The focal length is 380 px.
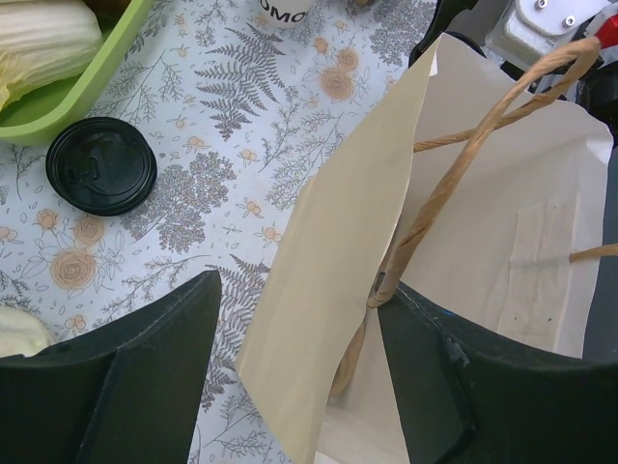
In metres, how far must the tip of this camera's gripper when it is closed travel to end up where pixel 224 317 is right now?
0.267

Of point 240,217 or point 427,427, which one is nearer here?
point 427,427

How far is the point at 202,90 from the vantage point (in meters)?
0.433

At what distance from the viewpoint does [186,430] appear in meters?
0.110

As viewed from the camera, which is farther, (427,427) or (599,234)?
(599,234)

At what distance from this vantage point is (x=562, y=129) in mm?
219

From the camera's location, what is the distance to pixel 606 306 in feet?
1.735

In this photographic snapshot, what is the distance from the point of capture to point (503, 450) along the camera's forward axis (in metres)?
0.062

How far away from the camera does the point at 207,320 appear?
13.1 centimetres

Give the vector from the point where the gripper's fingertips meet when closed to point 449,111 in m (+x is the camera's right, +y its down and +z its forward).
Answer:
(0.091, -0.093, 0.078)

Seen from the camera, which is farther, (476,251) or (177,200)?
(177,200)

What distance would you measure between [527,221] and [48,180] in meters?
0.386

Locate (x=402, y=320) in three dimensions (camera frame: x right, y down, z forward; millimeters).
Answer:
(30, 25, 113)

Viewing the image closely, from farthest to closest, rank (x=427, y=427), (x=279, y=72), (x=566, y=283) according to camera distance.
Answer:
(x=279, y=72) → (x=566, y=283) → (x=427, y=427)

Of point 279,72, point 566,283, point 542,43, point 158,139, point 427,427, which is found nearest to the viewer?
point 427,427

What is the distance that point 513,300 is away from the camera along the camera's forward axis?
22.1 cm

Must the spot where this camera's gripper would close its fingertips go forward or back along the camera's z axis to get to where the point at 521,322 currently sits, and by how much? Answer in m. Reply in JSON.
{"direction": "forward", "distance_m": 0.061}

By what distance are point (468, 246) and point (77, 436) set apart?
27.1 cm

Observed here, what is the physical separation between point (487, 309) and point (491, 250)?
4.1 cm

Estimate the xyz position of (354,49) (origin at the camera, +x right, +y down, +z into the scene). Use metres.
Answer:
(0.071, -0.245, 0.498)

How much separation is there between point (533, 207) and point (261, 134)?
0.300 metres

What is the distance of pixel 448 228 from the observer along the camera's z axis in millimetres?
311

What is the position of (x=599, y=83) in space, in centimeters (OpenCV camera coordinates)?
(34.6, -17.6, 43.6)

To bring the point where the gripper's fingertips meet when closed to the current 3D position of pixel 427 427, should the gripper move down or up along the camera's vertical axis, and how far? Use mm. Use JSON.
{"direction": "down", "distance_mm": 28}

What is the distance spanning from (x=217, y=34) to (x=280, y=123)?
0.431 ft

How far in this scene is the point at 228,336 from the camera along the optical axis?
393 mm

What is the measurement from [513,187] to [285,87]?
0.302 metres
